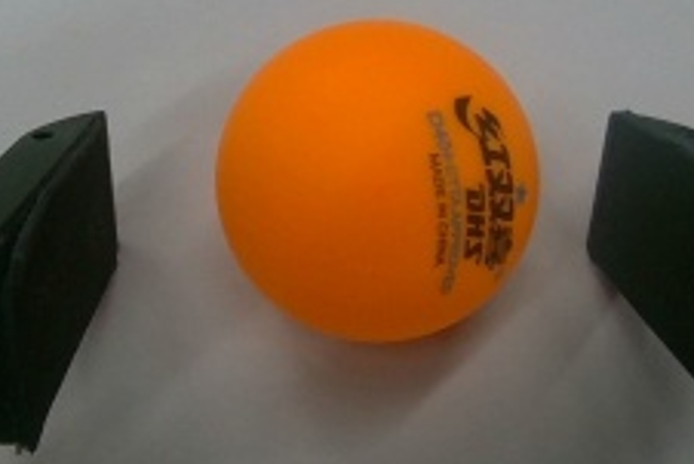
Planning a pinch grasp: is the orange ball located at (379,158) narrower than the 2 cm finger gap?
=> no
